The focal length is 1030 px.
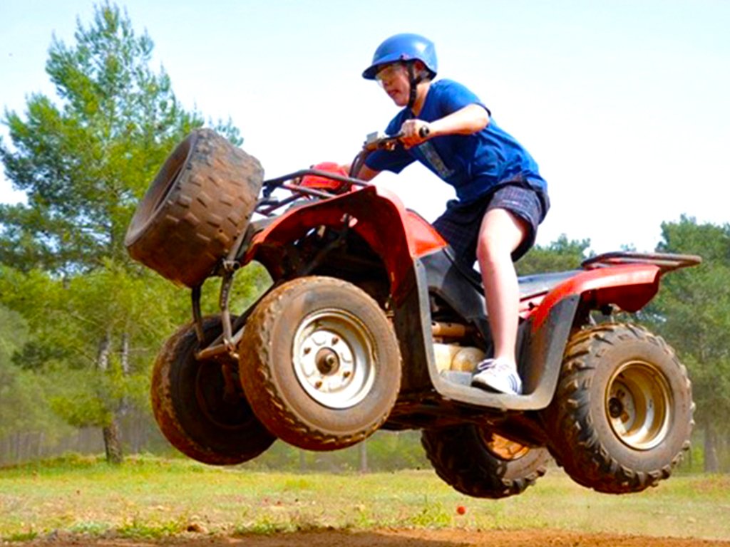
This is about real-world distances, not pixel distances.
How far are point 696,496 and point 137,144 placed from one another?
1661 centimetres

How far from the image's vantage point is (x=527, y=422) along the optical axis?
20.6 feet

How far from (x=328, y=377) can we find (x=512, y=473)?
2880 millimetres

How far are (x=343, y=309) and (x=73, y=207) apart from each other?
80.9 feet

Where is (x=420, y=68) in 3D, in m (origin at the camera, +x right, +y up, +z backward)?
(0.33, 1.21, -6.05)

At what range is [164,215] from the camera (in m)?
5.23

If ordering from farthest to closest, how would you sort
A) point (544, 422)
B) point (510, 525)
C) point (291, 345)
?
1. point (510, 525)
2. point (544, 422)
3. point (291, 345)

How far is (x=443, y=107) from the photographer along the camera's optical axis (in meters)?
6.06

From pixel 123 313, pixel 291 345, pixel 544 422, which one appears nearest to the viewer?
pixel 291 345

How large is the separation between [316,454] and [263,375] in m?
55.7

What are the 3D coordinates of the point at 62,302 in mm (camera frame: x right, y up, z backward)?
(-7851, -749, -26688)

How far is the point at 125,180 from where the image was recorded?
1023 inches

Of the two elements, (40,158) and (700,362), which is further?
(700,362)

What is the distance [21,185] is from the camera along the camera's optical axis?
28938 millimetres

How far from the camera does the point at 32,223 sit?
93.4ft

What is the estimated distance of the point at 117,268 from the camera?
2652 centimetres

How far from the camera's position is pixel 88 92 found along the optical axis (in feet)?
91.7

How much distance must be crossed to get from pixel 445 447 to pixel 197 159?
10.7ft

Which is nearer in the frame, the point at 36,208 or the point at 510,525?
the point at 510,525

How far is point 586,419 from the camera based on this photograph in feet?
19.5

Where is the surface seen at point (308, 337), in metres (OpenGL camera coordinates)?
(-0.28, -0.31, -5.07)

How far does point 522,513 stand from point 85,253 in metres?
17.7

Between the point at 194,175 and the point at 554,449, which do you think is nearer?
the point at 194,175
